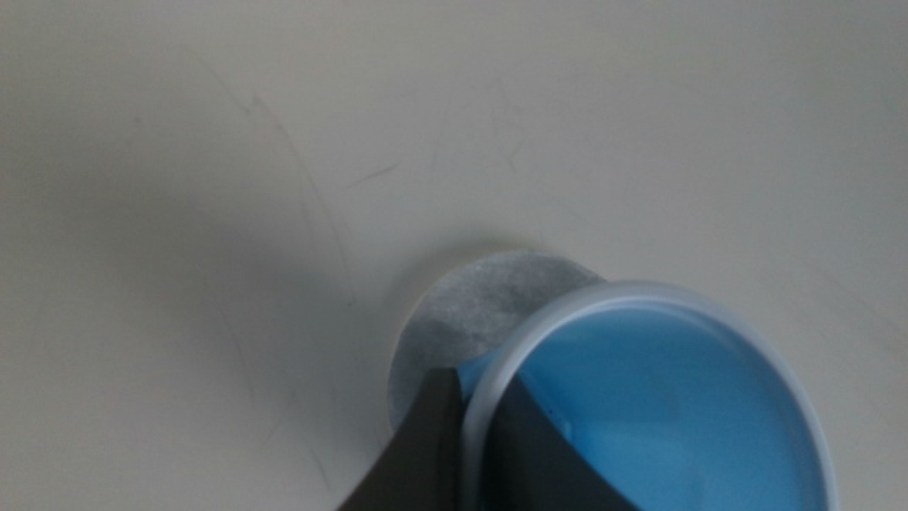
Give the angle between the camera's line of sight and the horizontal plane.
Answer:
Approx. 71°.
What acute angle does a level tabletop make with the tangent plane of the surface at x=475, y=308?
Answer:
Approx. 9°.
